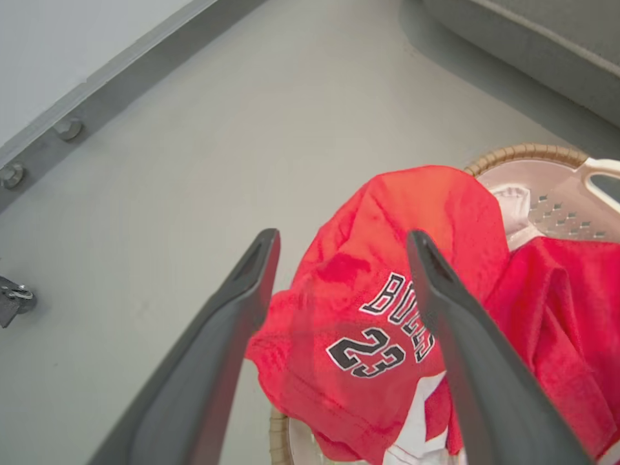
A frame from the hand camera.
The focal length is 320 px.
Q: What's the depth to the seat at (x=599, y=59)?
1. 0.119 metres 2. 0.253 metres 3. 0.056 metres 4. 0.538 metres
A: 2
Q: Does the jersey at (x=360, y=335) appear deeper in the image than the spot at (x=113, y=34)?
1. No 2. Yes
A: 1
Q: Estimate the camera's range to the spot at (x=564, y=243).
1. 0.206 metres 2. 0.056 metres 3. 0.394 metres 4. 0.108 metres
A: 1
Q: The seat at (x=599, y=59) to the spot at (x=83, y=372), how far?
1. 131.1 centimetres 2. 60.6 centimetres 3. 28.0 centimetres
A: 2
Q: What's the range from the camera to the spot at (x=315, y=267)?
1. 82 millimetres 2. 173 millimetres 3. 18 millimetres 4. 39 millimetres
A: 2
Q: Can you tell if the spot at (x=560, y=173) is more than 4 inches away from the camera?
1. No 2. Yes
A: 2
